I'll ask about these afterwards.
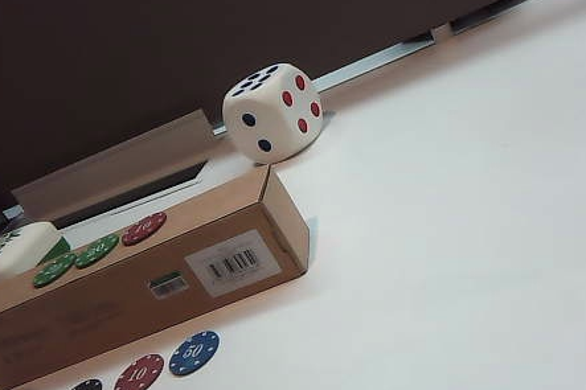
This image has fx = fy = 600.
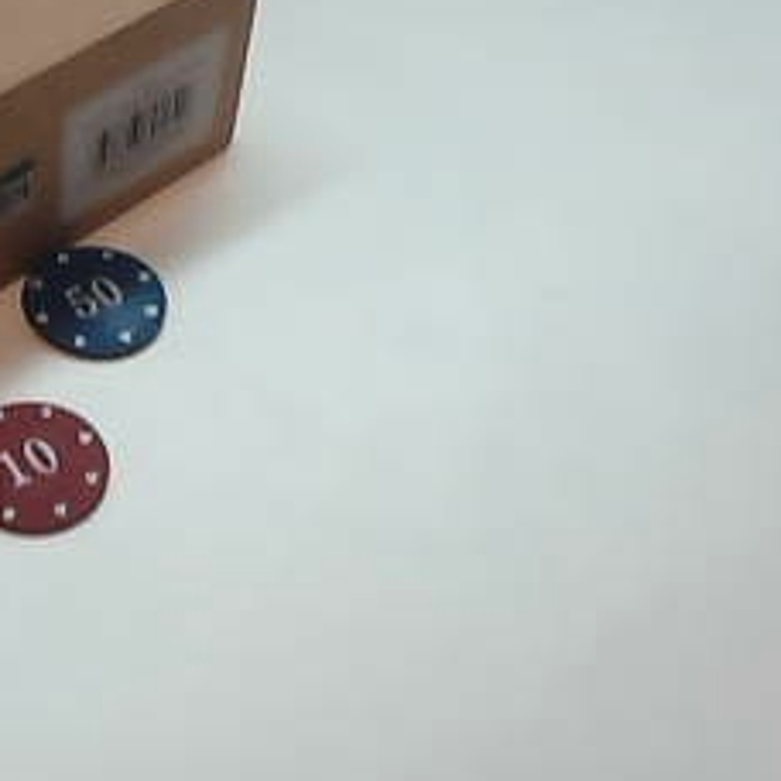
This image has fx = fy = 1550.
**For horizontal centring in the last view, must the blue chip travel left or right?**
Right.

